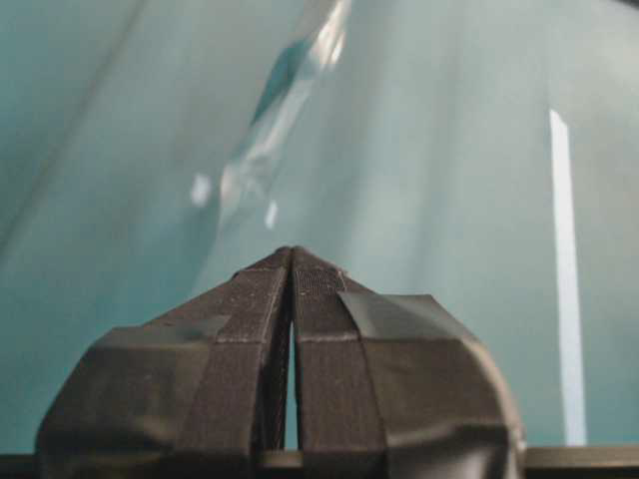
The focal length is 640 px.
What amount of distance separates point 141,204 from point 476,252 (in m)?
0.210

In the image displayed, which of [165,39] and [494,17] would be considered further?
[494,17]

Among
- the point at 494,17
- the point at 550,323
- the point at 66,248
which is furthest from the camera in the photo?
the point at 494,17

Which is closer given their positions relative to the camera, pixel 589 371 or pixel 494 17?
pixel 589 371

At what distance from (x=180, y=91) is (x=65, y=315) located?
16.8cm

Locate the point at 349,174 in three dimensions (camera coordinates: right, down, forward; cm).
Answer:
(2.7, -4.0, 41.0)

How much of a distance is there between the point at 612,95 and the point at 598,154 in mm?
88

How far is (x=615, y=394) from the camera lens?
37.9cm

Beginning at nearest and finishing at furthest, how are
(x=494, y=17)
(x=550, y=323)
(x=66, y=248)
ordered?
(x=66, y=248) → (x=550, y=323) → (x=494, y=17)

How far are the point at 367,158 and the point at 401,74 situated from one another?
97 millimetres

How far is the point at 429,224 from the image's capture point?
16.05 inches

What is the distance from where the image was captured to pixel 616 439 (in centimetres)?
36.1

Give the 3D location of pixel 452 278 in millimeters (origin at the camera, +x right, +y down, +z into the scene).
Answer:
(89, 27, 390)

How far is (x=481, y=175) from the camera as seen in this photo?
1.466 feet

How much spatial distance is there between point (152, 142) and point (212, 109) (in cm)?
4.9

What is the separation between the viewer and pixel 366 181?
0.411 m

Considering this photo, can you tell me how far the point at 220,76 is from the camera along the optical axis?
1.384 ft

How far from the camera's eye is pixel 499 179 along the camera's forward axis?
0.450m

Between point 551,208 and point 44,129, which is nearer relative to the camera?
point 44,129

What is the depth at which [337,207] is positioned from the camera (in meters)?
0.393

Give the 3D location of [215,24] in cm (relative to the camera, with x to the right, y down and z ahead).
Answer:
(-6.6, -15.0, 45.0)

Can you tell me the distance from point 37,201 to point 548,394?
0.994ft

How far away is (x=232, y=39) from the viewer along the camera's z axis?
446 millimetres
